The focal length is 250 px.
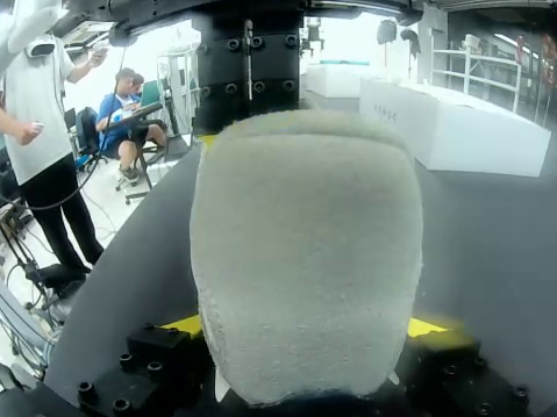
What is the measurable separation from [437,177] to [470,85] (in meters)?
4.295

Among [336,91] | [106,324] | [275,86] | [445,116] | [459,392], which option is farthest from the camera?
[336,91]

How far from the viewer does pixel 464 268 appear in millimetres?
144

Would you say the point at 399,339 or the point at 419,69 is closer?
the point at 399,339

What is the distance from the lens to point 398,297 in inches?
2.27

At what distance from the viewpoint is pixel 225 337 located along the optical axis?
62 millimetres

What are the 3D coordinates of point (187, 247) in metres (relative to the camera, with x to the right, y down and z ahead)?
(-0.080, 0.033, 0.202)

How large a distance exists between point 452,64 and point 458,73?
57.0 centimetres

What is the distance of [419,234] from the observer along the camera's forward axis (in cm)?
5.6

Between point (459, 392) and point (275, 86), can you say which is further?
point (275, 86)

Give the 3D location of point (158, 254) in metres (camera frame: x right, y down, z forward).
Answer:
(-0.108, 0.039, 0.198)

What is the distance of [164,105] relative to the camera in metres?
1.880

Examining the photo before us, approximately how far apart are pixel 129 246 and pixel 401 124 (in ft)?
1.373

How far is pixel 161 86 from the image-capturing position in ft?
5.659

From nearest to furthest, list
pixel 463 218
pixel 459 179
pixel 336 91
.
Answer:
pixel 463 218 < pixel 459 179 < pixel 336 91

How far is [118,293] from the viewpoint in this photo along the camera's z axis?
0.162m

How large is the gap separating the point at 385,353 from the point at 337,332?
0.021m

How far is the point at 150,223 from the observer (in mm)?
243

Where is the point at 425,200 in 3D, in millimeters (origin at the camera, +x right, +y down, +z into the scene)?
(155, -11, 228)

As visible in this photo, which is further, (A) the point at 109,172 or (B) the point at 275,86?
(A) the point at 109,172

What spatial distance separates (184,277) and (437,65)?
5.255m

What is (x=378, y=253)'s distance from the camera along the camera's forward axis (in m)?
0.055

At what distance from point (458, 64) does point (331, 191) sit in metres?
4.925
